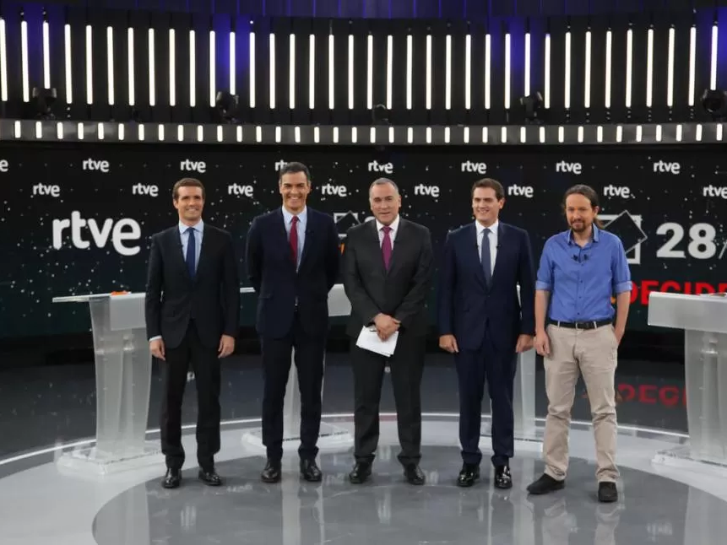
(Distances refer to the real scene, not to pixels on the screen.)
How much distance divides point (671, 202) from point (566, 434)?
15.9 ft

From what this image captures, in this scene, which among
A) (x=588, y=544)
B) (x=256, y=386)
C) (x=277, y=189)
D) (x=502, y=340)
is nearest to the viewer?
(x=588, y=544)

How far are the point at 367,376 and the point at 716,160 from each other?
5322mm

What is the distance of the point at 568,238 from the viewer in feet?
14.4

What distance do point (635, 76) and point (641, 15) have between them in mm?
583

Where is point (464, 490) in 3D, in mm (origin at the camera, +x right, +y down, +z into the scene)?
(506, 1090, 4503)

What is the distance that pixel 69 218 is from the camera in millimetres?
8679

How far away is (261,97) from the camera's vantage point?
8.98m

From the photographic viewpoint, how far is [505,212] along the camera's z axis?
9059 mm

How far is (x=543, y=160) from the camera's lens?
893cm

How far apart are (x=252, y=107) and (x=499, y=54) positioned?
2497 mm

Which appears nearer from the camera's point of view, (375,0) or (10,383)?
(10,383)

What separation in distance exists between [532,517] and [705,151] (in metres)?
5.56

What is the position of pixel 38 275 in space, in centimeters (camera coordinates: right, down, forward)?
(-311, 3, 863)

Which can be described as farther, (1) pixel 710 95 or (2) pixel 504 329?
(1) pixel 710 95

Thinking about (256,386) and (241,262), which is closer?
(256,386)

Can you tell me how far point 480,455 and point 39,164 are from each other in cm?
574

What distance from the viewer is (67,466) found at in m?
5.02

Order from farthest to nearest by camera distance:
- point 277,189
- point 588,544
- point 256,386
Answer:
point 277,189, point 256,386, point 588,544

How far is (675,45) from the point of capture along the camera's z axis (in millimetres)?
8540

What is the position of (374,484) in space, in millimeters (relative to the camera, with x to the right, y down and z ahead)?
(56, 1086, 4609)

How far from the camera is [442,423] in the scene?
242 inches

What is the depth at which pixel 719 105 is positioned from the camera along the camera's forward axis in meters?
8.10
